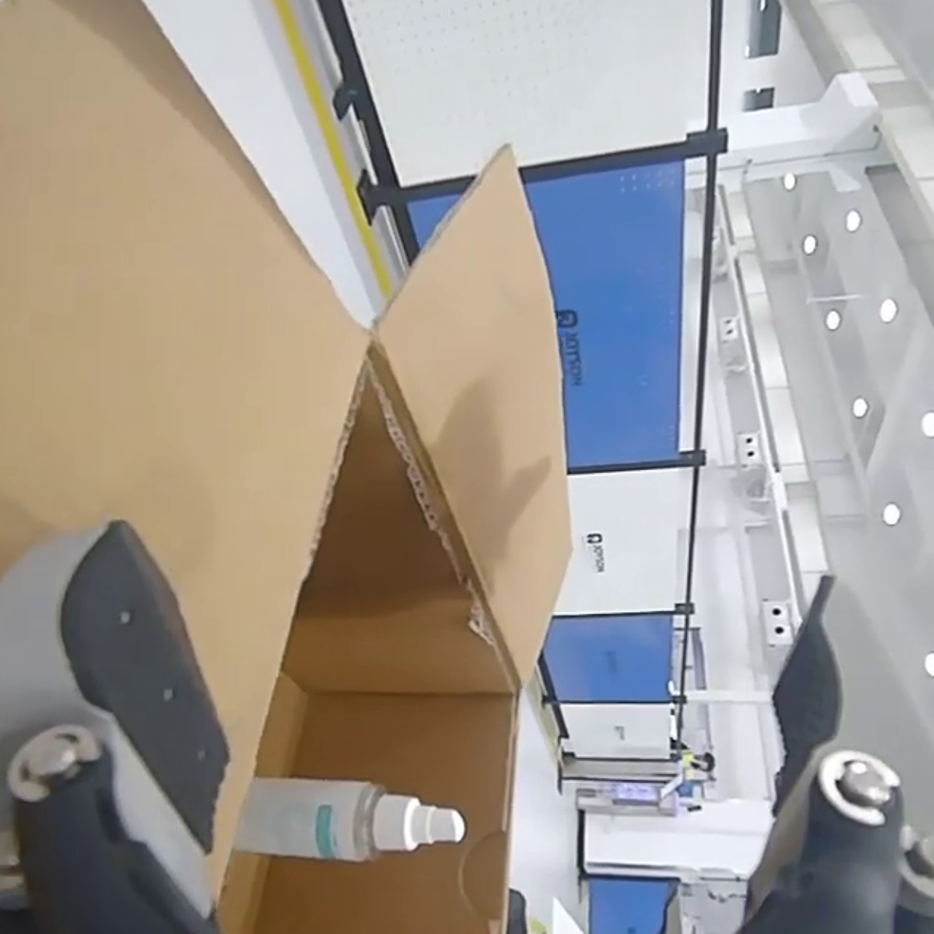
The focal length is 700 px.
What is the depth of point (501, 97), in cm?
207.7
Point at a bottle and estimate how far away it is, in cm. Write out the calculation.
Location: (332, 815)
Endpoints: (348, 862), (354, 782)
Span in the image = √((354 − 348)² + (862 − 782)²) = 80 px
Real span ≈ 4.0 cm
Depth = focal length × real span / span in the image = 700 × 4.0 / 80 = 35.0 cm
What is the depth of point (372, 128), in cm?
220.2
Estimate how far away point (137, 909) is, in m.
0.067
